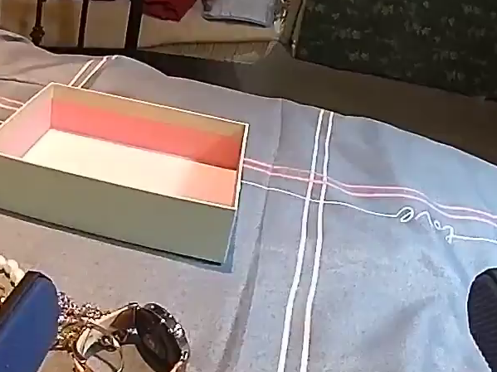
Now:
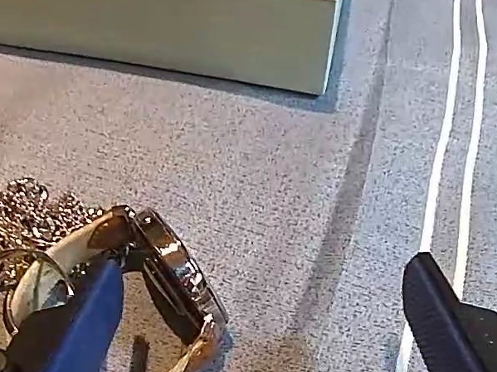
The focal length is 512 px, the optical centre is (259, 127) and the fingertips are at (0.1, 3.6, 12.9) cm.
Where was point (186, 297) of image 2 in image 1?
[174, 342]
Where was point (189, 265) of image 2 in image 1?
[176, 328]
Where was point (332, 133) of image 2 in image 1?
[230, 283]
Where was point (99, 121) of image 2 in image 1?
[96, 268]
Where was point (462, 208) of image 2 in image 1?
[305, 320]
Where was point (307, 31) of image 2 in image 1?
[216, 227]
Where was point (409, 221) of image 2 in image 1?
[275, 325]
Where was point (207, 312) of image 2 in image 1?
[183, 353]
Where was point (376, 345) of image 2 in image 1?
out of view
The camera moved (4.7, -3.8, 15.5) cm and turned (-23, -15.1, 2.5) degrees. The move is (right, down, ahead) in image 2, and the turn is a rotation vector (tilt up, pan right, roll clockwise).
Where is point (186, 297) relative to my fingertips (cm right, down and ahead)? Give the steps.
In image 1: (174, 342)
Lens distortion: too large to triangulate
Depth ~ 12.6 cm
Right of the camera ~ -1.9 cm
Down from the camera ~ 4.4 cm
From the fingertips = (right, down, depth) - fingertips = (-1.9, 4.4, 12.6) - (0.1, 3.6, 12.9) = (-2.0, 0.8, -0.3) cm
Between the fingers? yes
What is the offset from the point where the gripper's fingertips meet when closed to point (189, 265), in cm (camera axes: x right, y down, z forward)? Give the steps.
In image 1: (176, 328)
Lens distortion: too large to triangulate
Depth ~ 12.6 cm
Right of the camera = (x - centre x) * depth / focal length = (189 - 259) * 12.6 / 512 = -1.7 cm
Down from the camera = (y - centre y) * depth / focal length = (265 - 127) * 12.6 / 512 = 3.4 cm
From the fingertips = (right, down, depth) - fingertips = (-1.7, 3.4, 12.6) - (0.1, 3.6, 12.9) = (-1.8, -0.2, -0.3) cm
Between the fingers? yes
